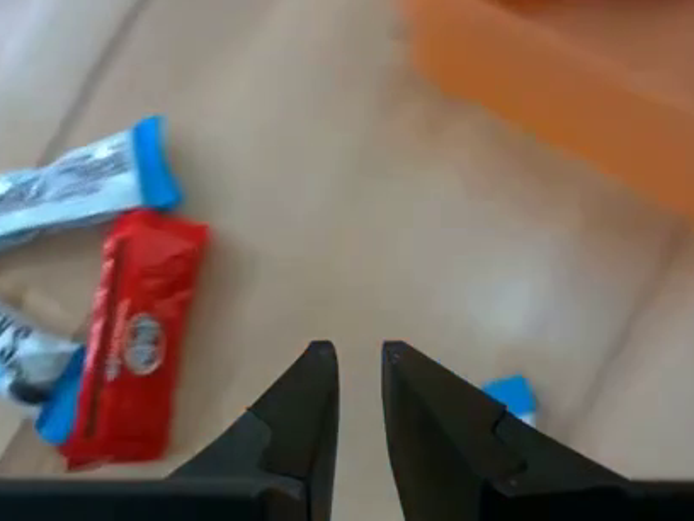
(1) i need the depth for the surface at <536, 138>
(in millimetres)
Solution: 195 millimetres
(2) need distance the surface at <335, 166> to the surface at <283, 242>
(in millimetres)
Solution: 33 millimetres
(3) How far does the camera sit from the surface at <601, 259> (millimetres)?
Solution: 191 millimetres
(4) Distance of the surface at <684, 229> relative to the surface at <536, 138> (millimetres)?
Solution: 57 millimetres
